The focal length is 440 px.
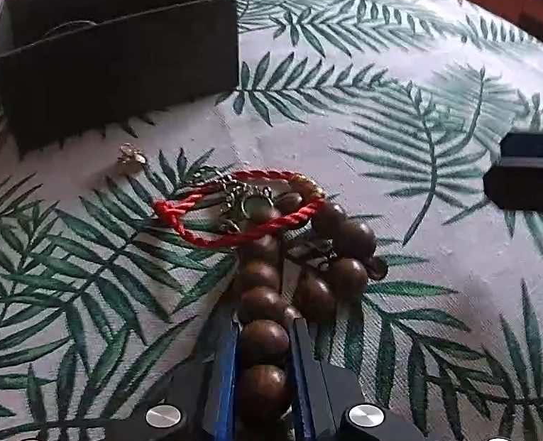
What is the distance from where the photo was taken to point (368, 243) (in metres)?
0.147

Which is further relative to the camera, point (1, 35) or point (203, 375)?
point (1, 35)

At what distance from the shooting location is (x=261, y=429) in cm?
10.2

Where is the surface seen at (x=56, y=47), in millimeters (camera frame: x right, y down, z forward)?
(-99, -80, 173)

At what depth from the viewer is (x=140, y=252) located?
161 millimetres

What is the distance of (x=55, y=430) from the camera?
0.370 feet

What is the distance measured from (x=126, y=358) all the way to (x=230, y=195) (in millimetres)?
77

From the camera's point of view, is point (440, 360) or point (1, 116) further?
point (1, 116)

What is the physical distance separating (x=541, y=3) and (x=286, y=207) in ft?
4.254

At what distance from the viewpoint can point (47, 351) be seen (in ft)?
0.430

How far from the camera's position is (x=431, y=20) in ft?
1.078

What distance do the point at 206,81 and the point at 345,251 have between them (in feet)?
0.432

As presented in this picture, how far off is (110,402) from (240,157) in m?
0.121

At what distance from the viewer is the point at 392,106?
0.757 ft

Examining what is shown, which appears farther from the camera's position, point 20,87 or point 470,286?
point 20,87

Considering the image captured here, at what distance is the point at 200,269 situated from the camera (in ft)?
0.513

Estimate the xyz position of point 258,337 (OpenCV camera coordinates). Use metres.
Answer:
(-0.003, 0.030, 0.108)

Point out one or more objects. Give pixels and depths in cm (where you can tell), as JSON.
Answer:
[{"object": "wooden bead bracelet", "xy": [265, 302]}, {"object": "black box", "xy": [116, 53], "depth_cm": 19.1}]
